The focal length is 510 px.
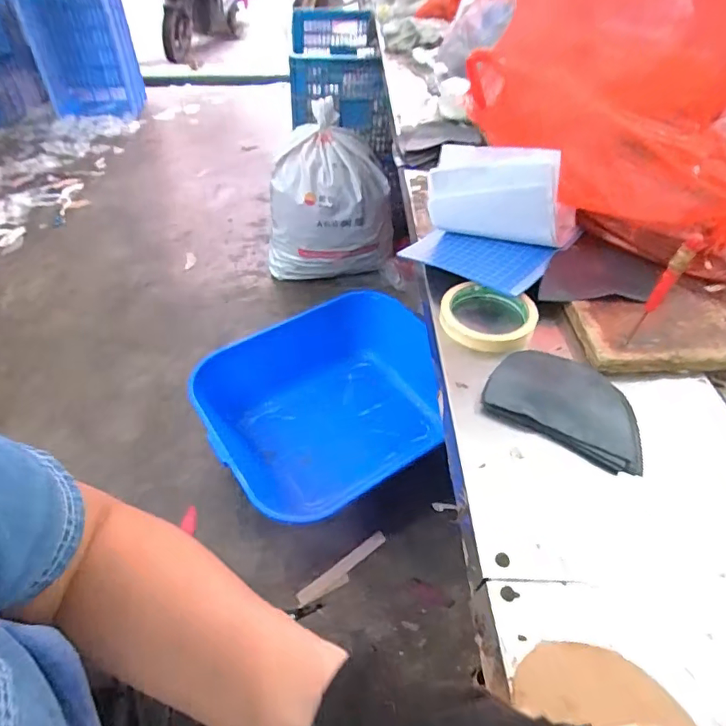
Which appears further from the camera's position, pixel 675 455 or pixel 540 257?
pixel 540 257

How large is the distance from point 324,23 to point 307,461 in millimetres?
1622

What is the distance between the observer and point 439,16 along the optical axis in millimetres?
1208

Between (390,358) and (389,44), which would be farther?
(390,358)

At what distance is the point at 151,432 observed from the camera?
4.482 feet

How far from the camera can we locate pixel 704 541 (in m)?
0.38

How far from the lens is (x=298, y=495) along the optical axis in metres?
1.19

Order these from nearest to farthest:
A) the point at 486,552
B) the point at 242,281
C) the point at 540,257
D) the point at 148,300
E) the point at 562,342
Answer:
1. the point at 486,552
2. the point at 562,342
3. the point at 540,257
4. the point at 148,300
5. the point at 242,281

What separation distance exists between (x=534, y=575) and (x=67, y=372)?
1427 mm

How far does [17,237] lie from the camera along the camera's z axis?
1.85m

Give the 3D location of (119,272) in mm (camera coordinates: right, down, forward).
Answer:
(-833, -308, 1672)

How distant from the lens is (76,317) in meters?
1.58

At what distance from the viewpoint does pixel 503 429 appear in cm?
44.1

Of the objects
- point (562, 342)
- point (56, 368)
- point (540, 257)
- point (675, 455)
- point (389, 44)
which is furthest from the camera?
point (56, 368)

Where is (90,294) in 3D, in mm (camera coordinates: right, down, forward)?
(-917, -231, 1640)

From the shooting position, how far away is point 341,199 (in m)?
1.48

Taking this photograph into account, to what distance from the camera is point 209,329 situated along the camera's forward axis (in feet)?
5.20

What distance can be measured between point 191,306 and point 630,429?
4.806ft

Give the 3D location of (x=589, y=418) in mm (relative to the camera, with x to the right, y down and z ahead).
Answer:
(185, 45, 430)

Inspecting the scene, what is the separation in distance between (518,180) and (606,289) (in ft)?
0.47

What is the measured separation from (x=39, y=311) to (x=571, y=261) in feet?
5.40

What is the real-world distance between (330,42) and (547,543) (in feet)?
6.87

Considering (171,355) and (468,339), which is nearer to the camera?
(468,339)
